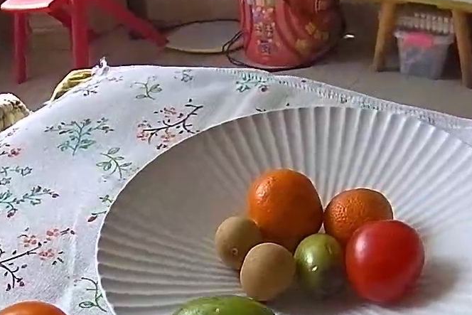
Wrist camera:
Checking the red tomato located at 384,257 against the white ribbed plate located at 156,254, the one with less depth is the red tomato.
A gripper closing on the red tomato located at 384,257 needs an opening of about 3.5cm.
